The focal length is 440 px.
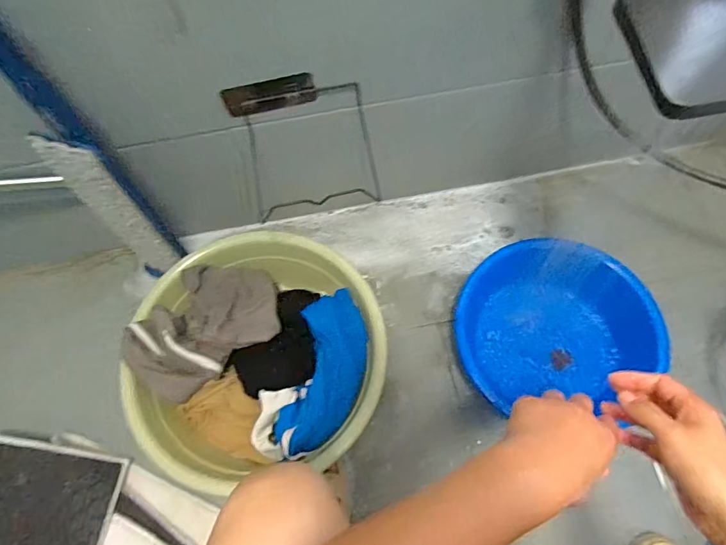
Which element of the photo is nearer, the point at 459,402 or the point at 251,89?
the point at 251,89

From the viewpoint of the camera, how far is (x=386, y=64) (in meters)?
0.63

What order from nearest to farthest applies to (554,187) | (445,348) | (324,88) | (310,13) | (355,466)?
(310,13) → (324,88) → (355,466) → (445,348) → (554,187)

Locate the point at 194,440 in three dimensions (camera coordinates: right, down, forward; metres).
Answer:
(-0.261, 0.261, 0.688)

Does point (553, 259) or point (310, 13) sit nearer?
point (310, 13)

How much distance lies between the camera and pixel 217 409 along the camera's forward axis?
0.68 m

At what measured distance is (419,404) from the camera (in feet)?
2.58

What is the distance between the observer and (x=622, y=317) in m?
0.76

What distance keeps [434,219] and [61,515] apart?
2.687 feet

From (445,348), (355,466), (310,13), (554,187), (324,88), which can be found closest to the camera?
(310,13)

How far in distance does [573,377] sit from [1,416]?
1090 millimetres

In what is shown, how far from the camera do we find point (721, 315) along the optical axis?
2.607 feet

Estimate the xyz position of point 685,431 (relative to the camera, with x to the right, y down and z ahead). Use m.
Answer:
(0.250, 0.123, 0.343)

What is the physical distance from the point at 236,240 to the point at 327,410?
0.30m

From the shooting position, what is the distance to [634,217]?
0.93m

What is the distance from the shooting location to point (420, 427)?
2.536 ft

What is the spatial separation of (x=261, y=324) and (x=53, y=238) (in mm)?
510

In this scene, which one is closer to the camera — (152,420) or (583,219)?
(152,420)

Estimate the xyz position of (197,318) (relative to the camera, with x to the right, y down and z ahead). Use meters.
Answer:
(-0.243, 0.068, 0.652)

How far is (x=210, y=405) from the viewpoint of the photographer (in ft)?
2.23

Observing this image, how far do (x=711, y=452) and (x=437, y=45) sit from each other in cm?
55.2

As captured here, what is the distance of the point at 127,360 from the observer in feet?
2.09

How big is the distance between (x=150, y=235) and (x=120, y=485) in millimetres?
408
